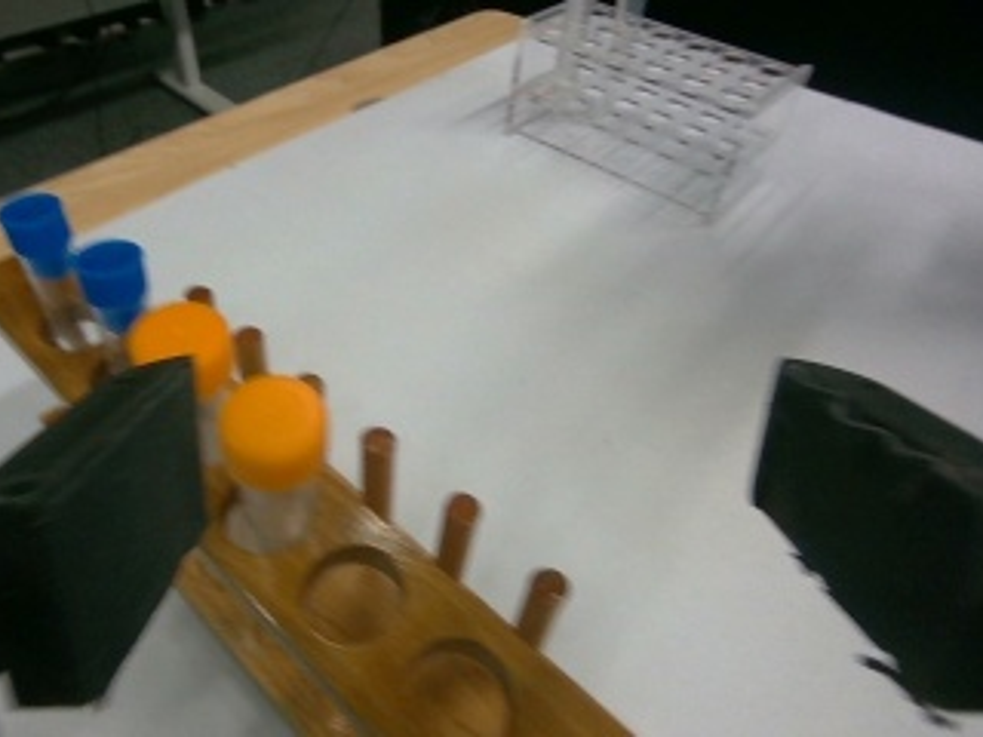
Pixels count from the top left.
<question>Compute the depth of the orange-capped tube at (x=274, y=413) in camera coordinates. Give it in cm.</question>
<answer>12.7 centimeters.</answer>
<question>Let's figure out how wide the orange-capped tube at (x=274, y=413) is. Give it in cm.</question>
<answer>1.8 centimeters.</answer>
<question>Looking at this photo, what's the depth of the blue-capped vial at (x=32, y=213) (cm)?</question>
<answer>17.5 centimeters.</answer>
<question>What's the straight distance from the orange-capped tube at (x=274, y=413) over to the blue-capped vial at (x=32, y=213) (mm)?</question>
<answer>102 millimeters.</answer>
